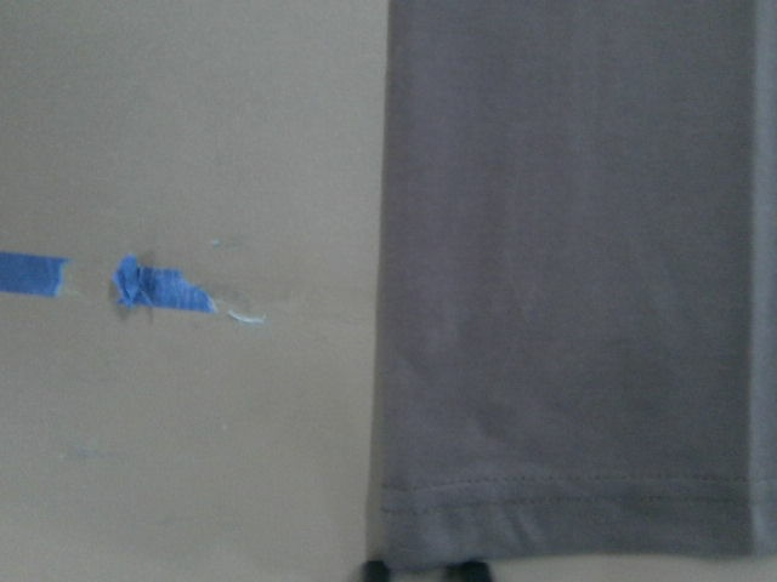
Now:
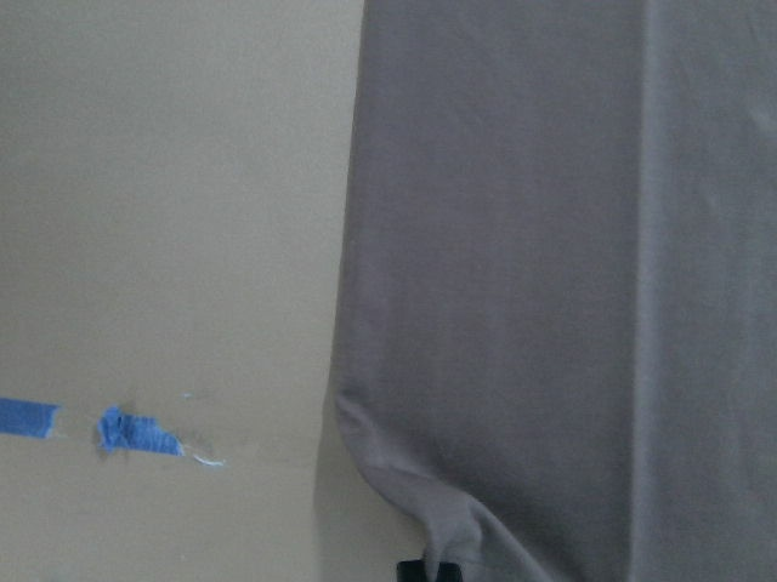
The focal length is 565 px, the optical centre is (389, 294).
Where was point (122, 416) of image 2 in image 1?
[140, 268]
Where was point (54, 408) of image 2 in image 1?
[61, 261]
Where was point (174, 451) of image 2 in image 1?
[205, 308]
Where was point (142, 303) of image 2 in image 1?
[153, 134]
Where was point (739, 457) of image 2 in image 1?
out of view
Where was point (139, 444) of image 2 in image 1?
[163, 300]
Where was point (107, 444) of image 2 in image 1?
[126, 300]
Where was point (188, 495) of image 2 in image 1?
[225, 357]
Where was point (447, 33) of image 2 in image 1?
out of view
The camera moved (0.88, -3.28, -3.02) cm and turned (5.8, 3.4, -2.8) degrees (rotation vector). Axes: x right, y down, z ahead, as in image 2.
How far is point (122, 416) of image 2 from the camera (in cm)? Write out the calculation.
Match in image 1: (140, 268)
Lens distortion: small
Without the rotation = (140, 268) rotated by (-5.8, -3.4, 2.8) degrees = (99, 312)
Parallax in y = 312 − 416 = -104 px
Pixels from centre = 312 − 294 = 18 px
Depth = (focal length × move down − pixels from centre × move ahead) / parallax = (565 × (-3.28) − 18 × (-3.02)) / (-104) = (-1853.2 − (-54.36)) / (-104) = -1798.84 / (-104) = 17.3 cm
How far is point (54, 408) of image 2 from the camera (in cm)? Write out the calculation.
Match in image 1: (61, 261)
Lens distortion: small
Without the rotation = (61, 261) rotated by (-5.8, -3.4, 2.8) degrees = (16, 301)
Parallax in y = 301 − 408 = -107 px
Pixels from centre = 301 − 294 = 7 px
Depth = (focal length × move down − pixels from centre × move ahead) / parallax = (565 × (-3.28) − 7 × (-3.02)) / (-107) = (-1853.2 − (-21.14)) / (-107) = -1832.06 / (-107) = 17.1 cm
